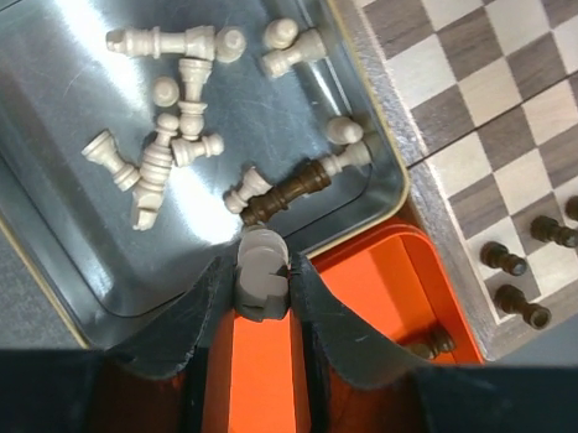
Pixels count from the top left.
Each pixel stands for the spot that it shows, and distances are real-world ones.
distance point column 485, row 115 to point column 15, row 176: 264 millimetres
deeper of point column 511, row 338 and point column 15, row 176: point column 511, row 338
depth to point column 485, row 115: 278 millimetres
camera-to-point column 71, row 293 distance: 247 millimetres
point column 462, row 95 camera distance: 272 millimetres
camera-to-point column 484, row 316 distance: 309 millimetres
